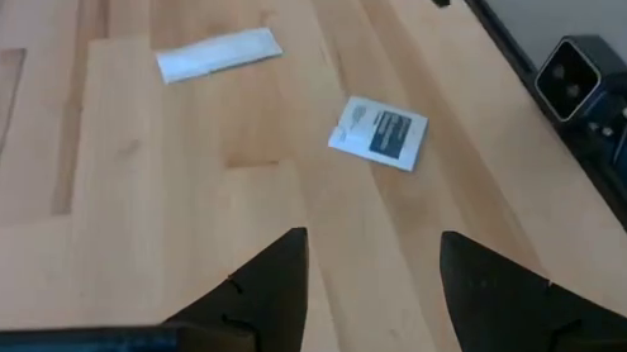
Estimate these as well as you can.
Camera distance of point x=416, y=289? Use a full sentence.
The distance between the camera and point x=416, y=289 comes out to 21.6 centimetres.
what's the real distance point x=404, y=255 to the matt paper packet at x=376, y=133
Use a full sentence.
Point x=404, y=255 and the matt paper packet at x=376, y=133 sit about 8.7 centimetres from each other.
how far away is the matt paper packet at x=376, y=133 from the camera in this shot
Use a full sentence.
The distance from the camera to the matt paper packet at x=376, y=133 is 27.3 centimetres.
